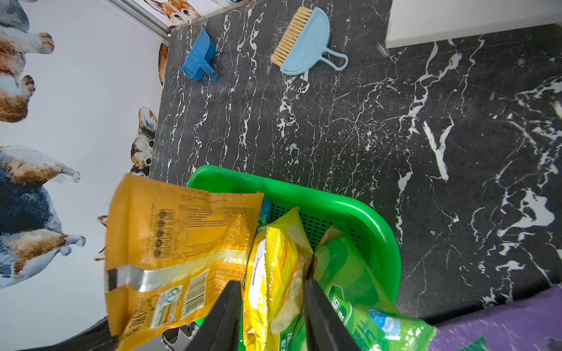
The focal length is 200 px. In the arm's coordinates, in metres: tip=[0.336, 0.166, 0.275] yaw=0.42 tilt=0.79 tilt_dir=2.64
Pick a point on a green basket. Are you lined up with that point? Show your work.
Green basket: pixel (369, 229)
Going straight down, the gripper lands at: (359, 232)
Error right in the picture ≈ 0.026 m
Error up in the picture ≈ 0.014 m
Picture right, in the arm's axes = (cos(yaw), sin(yaw)) = (cos(0.42), sin(0.42)) = (0.913, 0.408)
Picture up, in the arm's axes = (-sin(yaw), cos(yaw)) = (-0.408, 0.913)
Move = error right × picture right + error up × picture up = 0.026 × (0.913, 0.408) + 0.014 × (-0.408, 0.913) = (0.018, 0.023) m
Target = tip + move = (0.336, 0.166) + (0.018, 0.023) = (0.354, 0.189) m
Distance to move = √(0.018² + 0.023²) = 0.029 m
Lined up (within 0.02 m)? 0.029 ≥ 0.02, so no
